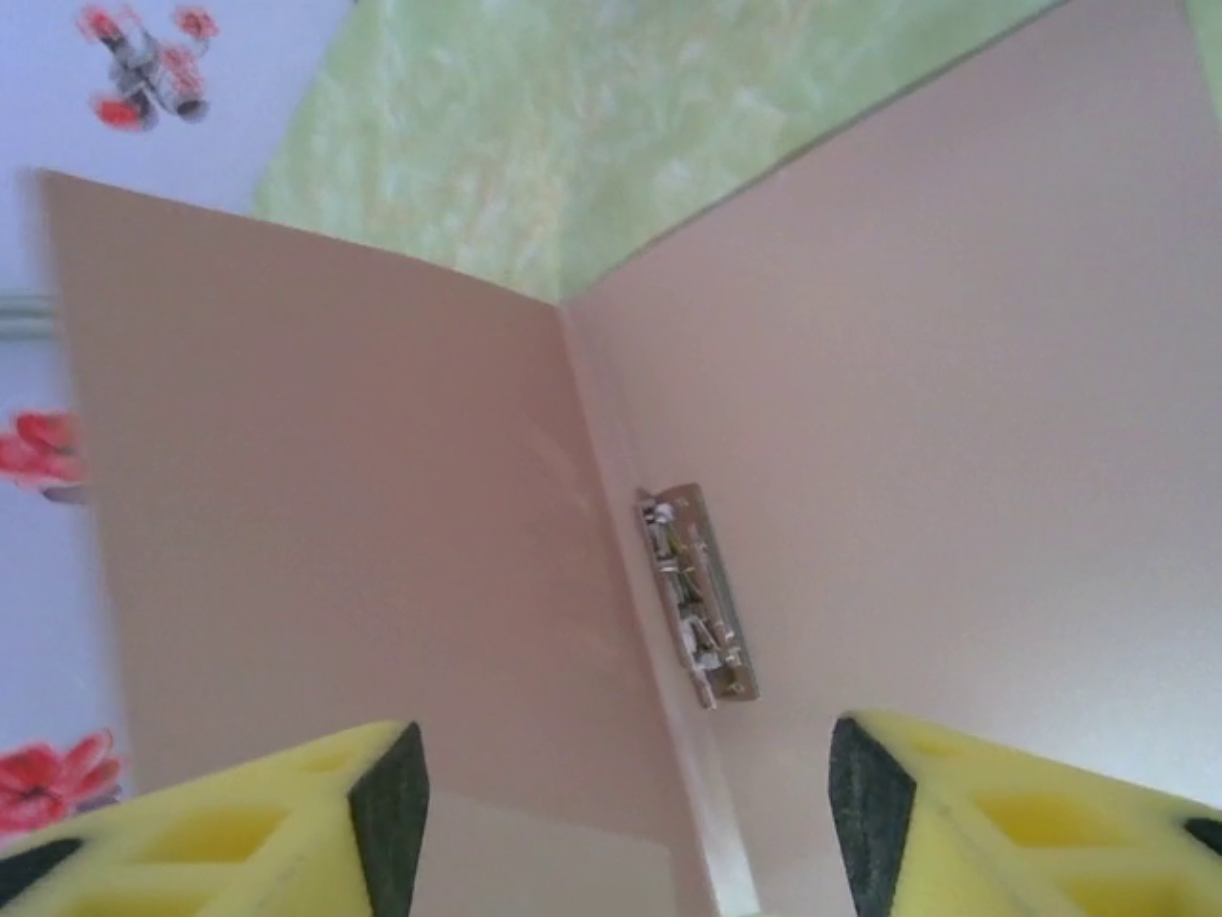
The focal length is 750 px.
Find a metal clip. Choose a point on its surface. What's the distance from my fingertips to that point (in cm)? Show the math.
Where the fingertips would meet: pixel (630, 750), depth ≈ 9.3 cm
Metal clip: pixel (676, 526), depth ≈ 33.7 cm
Forward = object depth - fingertip depth = 33.7 - 9.3 = 24.4 cm
Right of the fingertips ≈ 2.6 cm
Down from the fingertips ≈ -0.6 cm
Straight-line distance = sqrt(forward^2 + right^2 + down^2) = sqrt(24.4^2 + 2.6^2 + (-0.6)^2) = 24.5 cm
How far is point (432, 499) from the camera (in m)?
0.266
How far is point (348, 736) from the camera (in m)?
0.084
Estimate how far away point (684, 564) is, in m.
0.338
